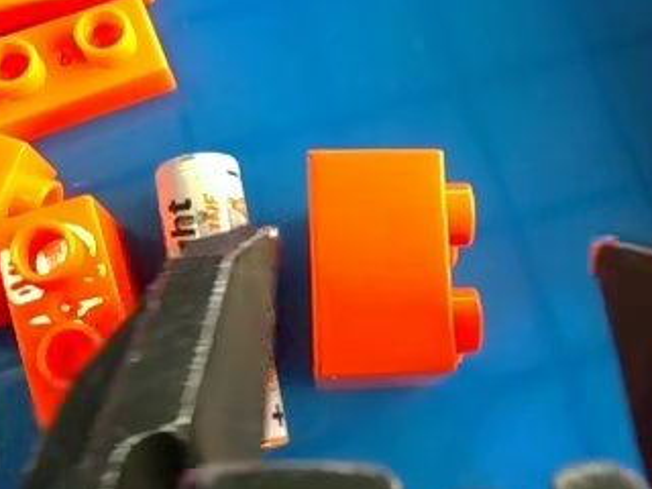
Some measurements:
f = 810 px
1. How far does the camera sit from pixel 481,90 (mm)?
roughly 141 millimeters
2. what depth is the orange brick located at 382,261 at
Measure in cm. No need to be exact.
roughly 10 centimeters
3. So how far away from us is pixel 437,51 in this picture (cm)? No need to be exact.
roughly 14 centimeters
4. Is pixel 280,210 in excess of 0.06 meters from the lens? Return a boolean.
true
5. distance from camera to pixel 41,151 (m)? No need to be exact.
roughly 0.14 meters
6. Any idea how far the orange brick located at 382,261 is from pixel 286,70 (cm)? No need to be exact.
roughly 5 centimeters
